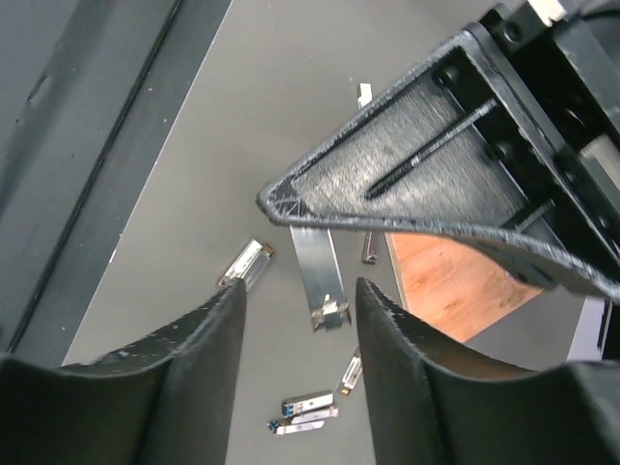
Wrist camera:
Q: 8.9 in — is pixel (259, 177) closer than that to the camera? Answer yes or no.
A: no
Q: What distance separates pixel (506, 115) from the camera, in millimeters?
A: Maybe 117 mm.
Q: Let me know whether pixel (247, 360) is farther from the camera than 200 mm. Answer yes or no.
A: yes
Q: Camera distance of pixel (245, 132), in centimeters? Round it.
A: The camera is 37 cm from pixel (245, 132).
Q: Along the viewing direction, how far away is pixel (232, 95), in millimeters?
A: Depth: 363 mm.
